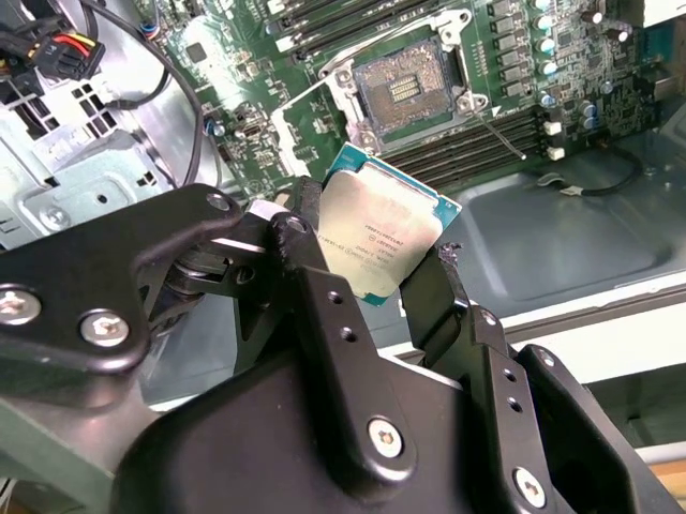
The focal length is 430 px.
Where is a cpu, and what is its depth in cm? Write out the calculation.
Position in the image: (381, 237)
Edges: (321, 198), (421, 258)
Size in the image = sqrt((421 - 321)^2 + (258 - 198)^2) = 117 px
Actual size ≈ 4.1 cm
Depth = focal length * actual size / size in the image = 430 * 4.1 / 117 = 15.1 cm
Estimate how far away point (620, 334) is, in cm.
21.3
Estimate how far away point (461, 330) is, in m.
0.116
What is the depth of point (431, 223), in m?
0.144
